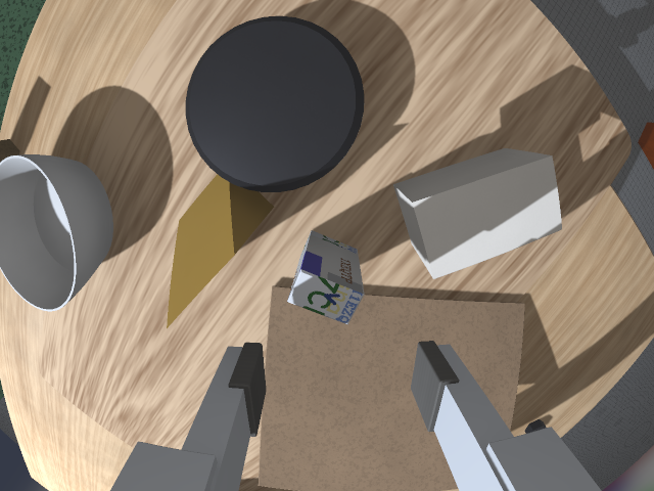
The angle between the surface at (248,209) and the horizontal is 90°.
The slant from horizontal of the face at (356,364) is 30°.
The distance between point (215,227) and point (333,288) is 2.3 inches.
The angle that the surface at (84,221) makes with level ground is 82°.
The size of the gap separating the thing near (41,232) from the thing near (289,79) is 3.2 inches.
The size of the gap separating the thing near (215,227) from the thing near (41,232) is 2.1 inches.
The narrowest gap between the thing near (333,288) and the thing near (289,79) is 1.1 inches.
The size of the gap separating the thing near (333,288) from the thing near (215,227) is 1.0 inches.
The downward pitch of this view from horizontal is 70°.
